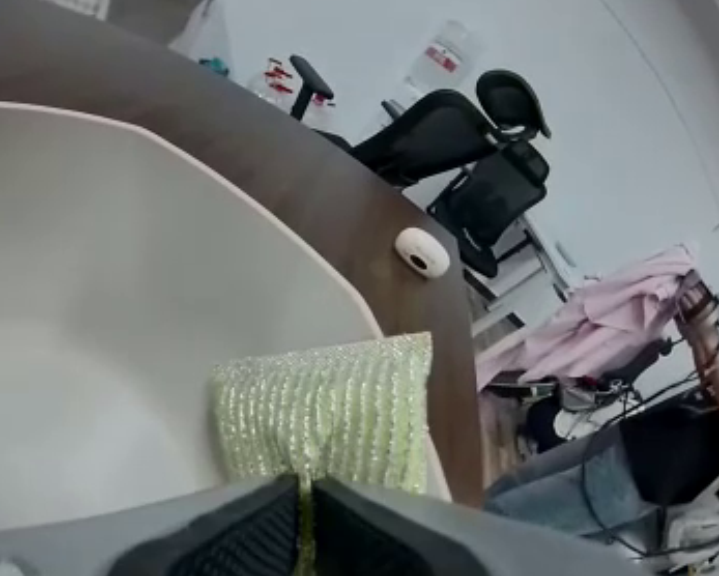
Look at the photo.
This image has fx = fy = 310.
Point to the pale green scrub cloth.
326,425
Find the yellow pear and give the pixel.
Not in this picture.
